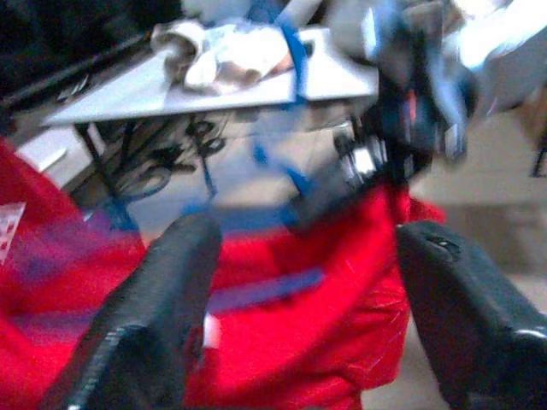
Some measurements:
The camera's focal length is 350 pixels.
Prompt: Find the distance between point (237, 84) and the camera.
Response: I'd say 83.4 cm.

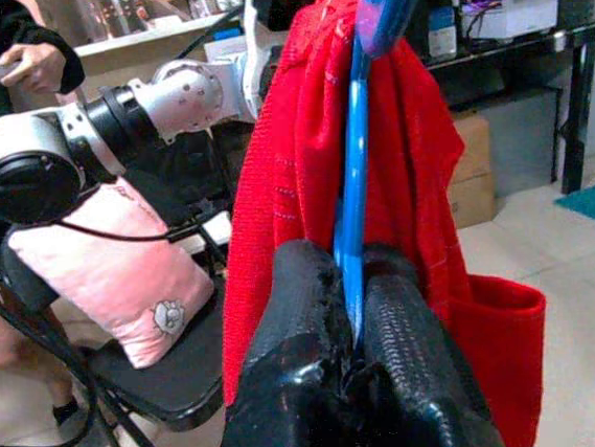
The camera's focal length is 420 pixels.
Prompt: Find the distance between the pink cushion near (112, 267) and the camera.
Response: I'd say 85.1 cm.

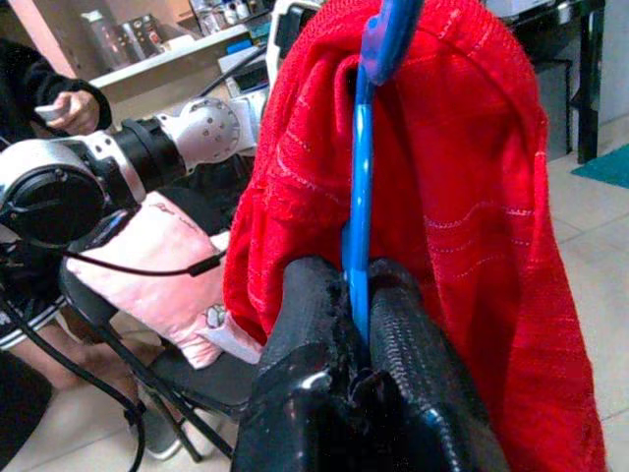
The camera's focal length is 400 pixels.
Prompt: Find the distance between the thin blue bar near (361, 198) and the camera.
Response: I'd say 8.2 cm.

